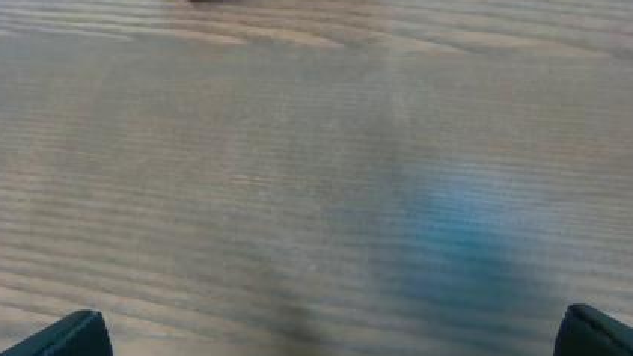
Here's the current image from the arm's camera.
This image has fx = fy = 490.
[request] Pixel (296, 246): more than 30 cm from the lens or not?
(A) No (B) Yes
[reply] A
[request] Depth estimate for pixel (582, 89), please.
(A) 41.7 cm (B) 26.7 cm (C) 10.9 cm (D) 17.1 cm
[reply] B
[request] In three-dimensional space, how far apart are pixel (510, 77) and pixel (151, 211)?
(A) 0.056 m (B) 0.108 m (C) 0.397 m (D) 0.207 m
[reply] D
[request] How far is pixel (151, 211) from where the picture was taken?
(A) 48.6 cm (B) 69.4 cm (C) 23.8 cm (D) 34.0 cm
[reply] C
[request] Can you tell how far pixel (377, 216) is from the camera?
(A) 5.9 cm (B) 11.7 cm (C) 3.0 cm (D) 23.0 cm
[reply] D
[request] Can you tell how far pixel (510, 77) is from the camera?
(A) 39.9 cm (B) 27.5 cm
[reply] B
